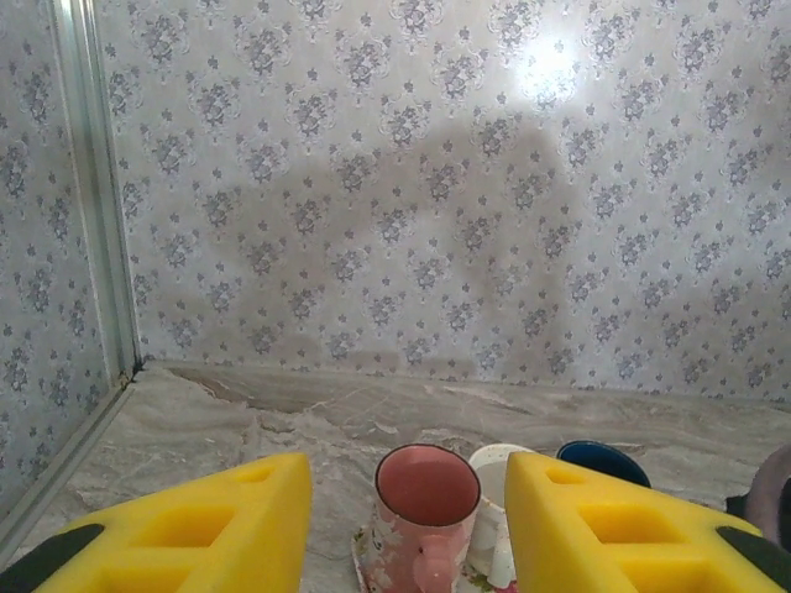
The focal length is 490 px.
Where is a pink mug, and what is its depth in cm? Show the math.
Location: (418, 531)
Edges: (373, 513), (471, 532)
Apparent span = sqrt((471 - 373)^2 + (532 - 513)^2) = 100 px
Actual span ≈ 7.8 cm
Distance from the camera = focal length * actual span / apparent span = 490 * 7.8 / 100 = 38.2 cm
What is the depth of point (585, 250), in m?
0.69
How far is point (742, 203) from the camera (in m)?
0.67
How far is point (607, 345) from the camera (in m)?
0.76
